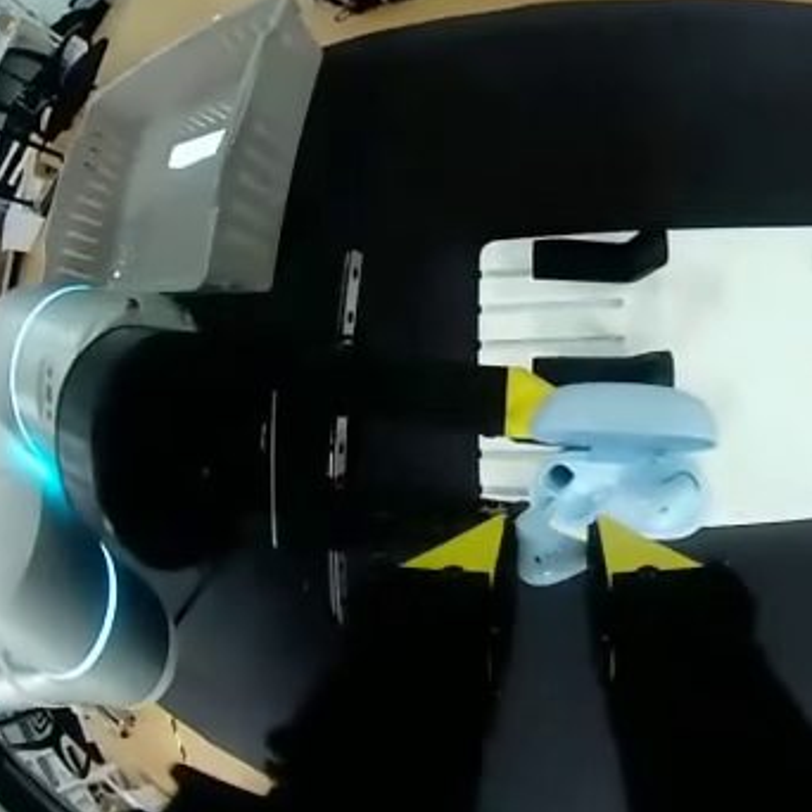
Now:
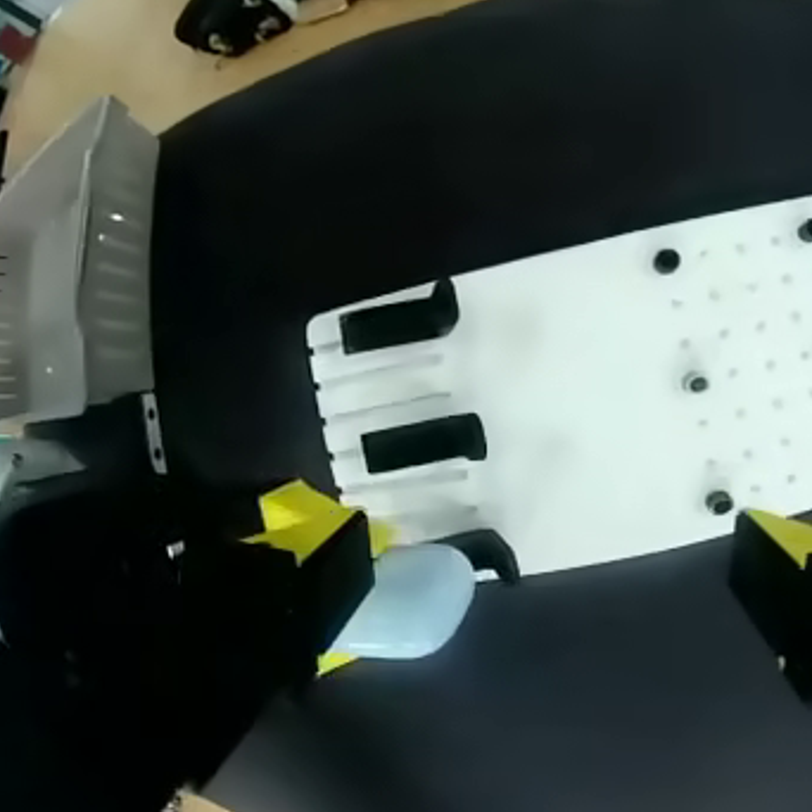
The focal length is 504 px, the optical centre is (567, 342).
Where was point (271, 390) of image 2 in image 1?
[421, 307]
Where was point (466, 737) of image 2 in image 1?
[540, 696]
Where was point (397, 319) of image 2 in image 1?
[591, 256]
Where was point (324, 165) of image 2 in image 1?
[519, 104]
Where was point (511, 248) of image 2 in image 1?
[701, 216]
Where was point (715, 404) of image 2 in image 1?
out of view
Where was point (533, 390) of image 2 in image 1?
[706, 347]
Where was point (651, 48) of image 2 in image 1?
out of view
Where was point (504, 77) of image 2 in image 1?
[705, 67]
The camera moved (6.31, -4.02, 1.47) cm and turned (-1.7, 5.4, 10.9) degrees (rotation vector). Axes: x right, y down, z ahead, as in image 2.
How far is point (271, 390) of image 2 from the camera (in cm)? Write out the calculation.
In image 1: (421, 307)
Lens distortion: too large to triangulate
Estimated depth ≈ 26.3 cm
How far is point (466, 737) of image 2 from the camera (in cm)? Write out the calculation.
In image 1: (540, 696)
Lens distortion: too large to triangulate
Estimated depth ≈ 23.7 cm
